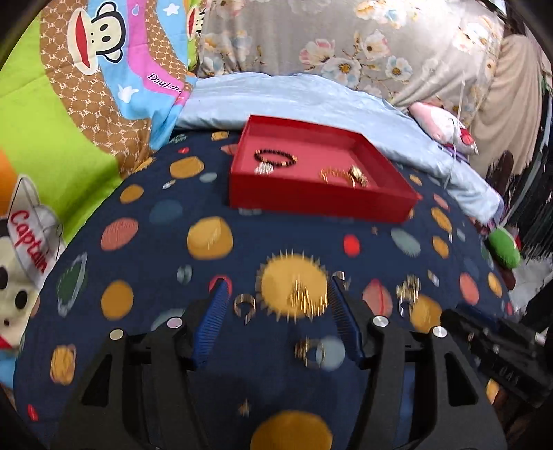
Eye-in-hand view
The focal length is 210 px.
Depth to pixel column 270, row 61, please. 35.1 inches.
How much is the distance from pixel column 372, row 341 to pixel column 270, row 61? 48.9 inches.
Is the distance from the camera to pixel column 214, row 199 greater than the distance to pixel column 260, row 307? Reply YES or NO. YES.
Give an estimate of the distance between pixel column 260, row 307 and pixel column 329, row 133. 14.8 inches.
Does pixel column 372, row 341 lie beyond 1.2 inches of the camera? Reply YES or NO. YES.
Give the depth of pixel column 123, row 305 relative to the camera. 5.3 inches.
